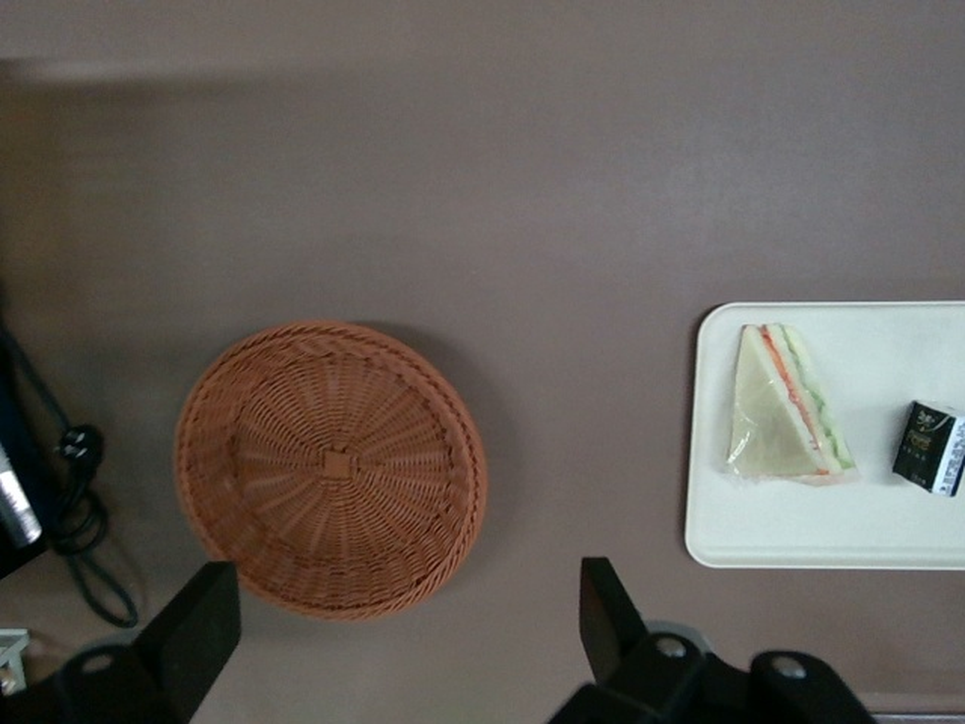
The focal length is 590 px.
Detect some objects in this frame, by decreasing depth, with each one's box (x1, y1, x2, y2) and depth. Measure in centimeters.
1. brown wicker basket: [175, 321, 487, 620], 58.2 cm
2. wrapped sandwich: [727, 324, 855, 483], 55.8 cm
3. white tray: [685, 302, 965, 570], 54.0 cm
4. small black box: [893, 401, 965, 496], 51.3 cm

